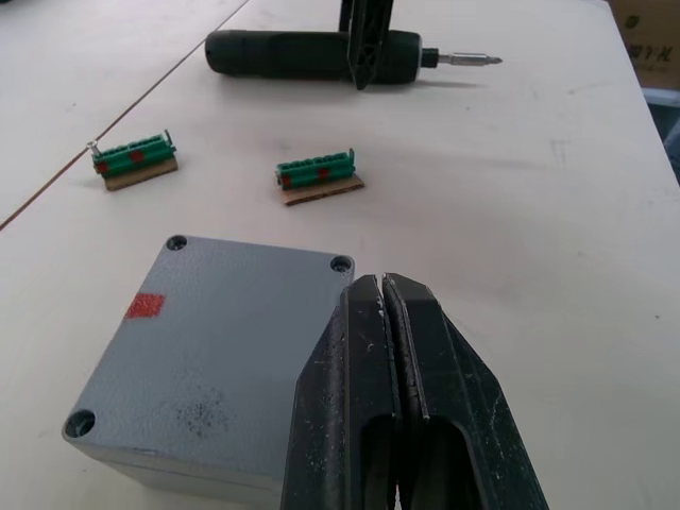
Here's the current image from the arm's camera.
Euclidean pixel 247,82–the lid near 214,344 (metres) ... 0.281
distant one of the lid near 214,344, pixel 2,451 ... pixel 2,451
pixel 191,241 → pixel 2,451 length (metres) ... 0.113
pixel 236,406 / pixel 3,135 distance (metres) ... 0.312
